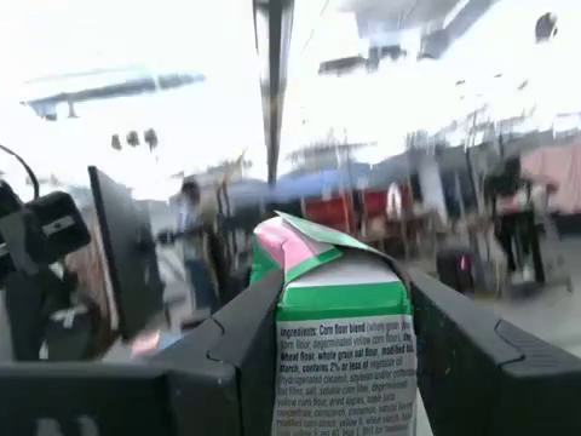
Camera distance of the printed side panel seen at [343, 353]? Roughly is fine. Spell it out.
Nine centimetres.
